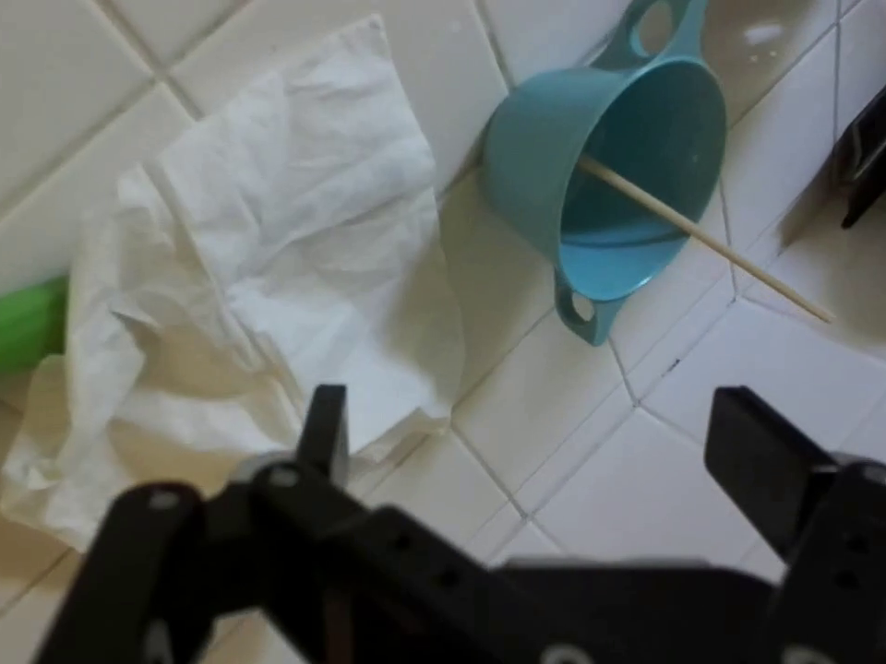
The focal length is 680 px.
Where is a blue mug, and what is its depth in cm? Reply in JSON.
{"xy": [636, 102], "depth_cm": 28.0}
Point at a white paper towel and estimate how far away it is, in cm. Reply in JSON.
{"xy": [258, 289], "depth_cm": 23.9}
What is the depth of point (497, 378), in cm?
37.6
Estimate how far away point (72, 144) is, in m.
0.204
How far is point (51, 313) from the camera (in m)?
0.203
